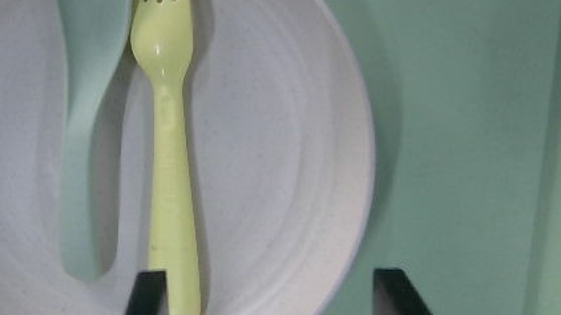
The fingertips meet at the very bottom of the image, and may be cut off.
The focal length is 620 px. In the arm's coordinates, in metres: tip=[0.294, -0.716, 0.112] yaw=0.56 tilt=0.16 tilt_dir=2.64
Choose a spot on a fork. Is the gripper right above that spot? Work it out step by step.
Fork: at (162, 29)
Spot straight below the gripper: (273, 228)
Gap right in the picture ≈ -0.042 m
Gap up in the picture ≈ 0.083 m
Picture right, in the arm's axes = (cos(yaw), sin(yaw)) = (cos(0.56), sin(0.56)) = (0.847, 0.531)
Picture up, in the arm's axes = (-sin(yaw), cos(yaw)) = (-0.531, 0.847)
Move = gap right × picture right + gap up × picture up = -0.042 × (0.847, 0.531) + 0.083 × (-0.531, 0.847) = (-0.080, 0.048) m
Goal = tip + move = (0.294, -0.716) + (-0.080, 0.048) = (0.214, -0.668) m
Length of the move = √((-0.080)² + 0.048²) = 0.093 m
Lined up (within 0.02 m)? 0.093 ≥ 0.02, so no
